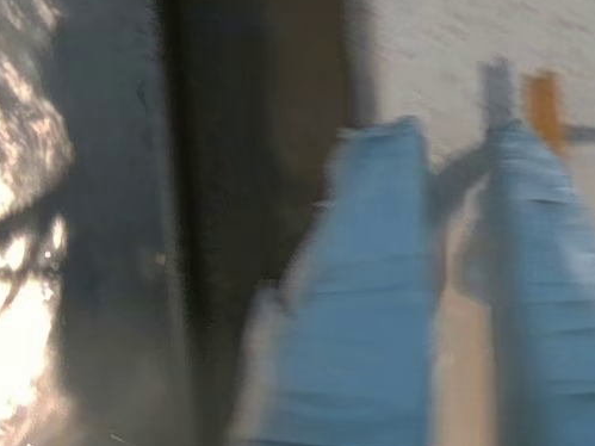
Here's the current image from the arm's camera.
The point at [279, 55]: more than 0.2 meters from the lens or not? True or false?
True.
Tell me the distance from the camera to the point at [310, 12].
0.264 meters.
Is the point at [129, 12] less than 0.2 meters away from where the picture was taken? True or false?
False.
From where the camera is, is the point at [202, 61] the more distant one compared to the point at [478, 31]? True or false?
True.
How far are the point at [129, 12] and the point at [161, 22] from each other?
0.018 meters.
